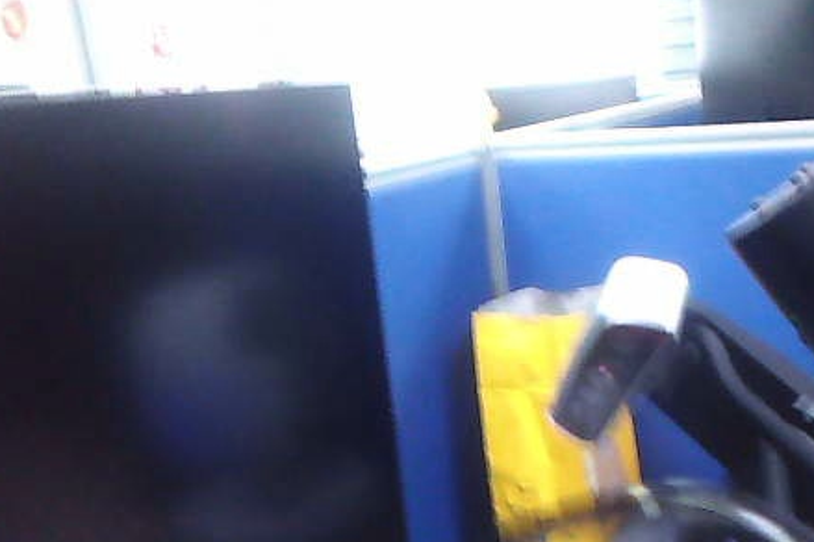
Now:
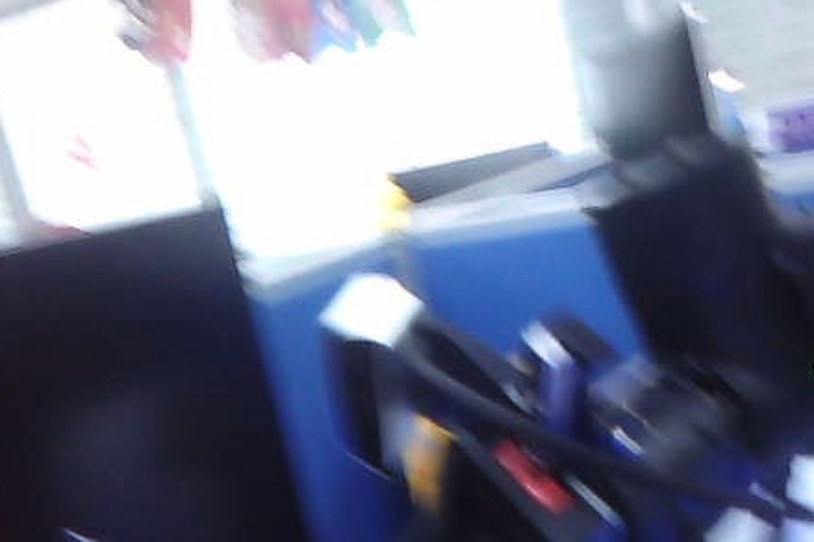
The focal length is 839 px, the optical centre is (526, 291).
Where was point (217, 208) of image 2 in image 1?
[345, 85]
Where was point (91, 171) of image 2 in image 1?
[170, 63]
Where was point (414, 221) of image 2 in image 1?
[509, 139]
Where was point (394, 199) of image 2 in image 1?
[491, 115]
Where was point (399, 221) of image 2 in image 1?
[494, 138]
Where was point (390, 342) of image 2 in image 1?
moved
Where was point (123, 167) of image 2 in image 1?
[201, 63]
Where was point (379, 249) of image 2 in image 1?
[473, 161]
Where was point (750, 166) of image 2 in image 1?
moved
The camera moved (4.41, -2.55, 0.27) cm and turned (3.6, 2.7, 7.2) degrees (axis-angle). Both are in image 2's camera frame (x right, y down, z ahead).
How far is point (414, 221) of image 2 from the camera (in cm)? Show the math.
Match in image 1: (509, 139)
Lens distortion: small
Without the rotation = (509, 139) rotated by (-3.6, -2.7, -7.2) degrees = (454, 198)
Parallax in x = 454 − 414 = 40 px
Pixels from centre = 454 − 526 = -72 px
Depth = (focal length × move right − pixels from centre × move ahead) / parallax = (839 × 4.41 − (-72) × 0.27) / 40 = (3699.99 − (-19.44)) / 40 = 3719.43 / 40 = 93.0 cm
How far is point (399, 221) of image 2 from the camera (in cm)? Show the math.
Match in image 1: (494, 138)
Lens distortion: small
Without the rotation = (494, 138) rotated by (-3.6, -2.7, -7.2) degrees = (439, 199)
Parallax in x = 439 − 399 = 40 px
Pixels from centre = 439 − 526 = -87 px
Depth = (focal length × move right − pixels from centre × move ahead) / parallax = (839 × 4.41 − (-87) × 0.27) / 40 = (3699.99 − (-23.49)) / 40 = 3723.48 / 40 = 93.1 cm
